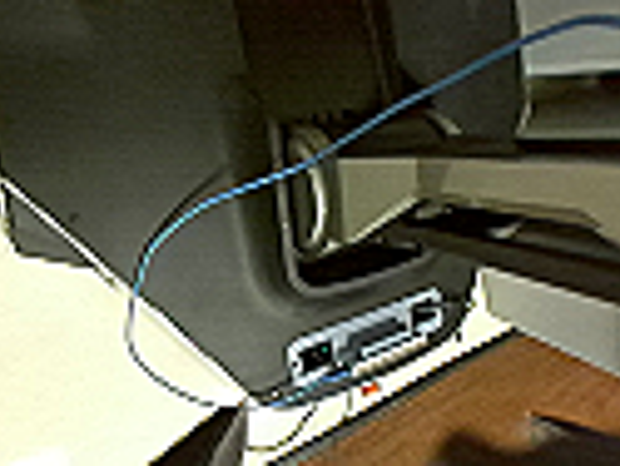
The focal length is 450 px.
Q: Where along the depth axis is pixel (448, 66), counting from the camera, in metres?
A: Estimated at 0.564 m.
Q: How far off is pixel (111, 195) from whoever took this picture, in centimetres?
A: 39.3 cm or so.
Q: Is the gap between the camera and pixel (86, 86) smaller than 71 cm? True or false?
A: true
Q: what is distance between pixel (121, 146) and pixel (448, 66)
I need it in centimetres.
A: Close to 40.1 cm.
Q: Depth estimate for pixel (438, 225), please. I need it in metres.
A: 0.341 m.
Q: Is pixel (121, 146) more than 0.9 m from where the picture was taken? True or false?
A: false
